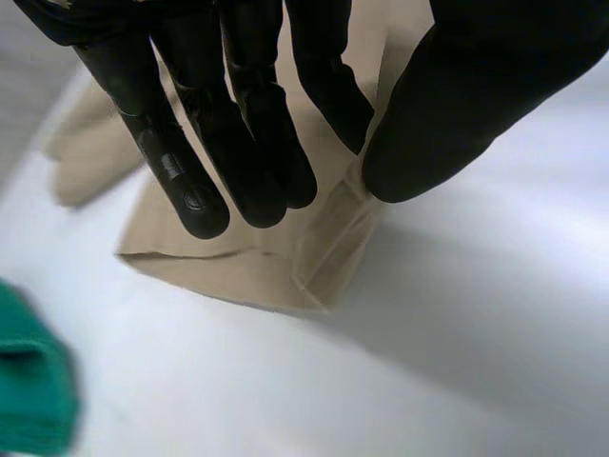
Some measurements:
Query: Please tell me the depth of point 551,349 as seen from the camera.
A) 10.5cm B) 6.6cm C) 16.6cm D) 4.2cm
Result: C
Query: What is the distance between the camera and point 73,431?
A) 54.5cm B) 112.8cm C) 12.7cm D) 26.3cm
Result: D
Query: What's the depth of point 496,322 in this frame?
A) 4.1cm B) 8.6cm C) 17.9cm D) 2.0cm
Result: C
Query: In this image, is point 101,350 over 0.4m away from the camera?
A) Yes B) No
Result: B
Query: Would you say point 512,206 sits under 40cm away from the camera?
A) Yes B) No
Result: A
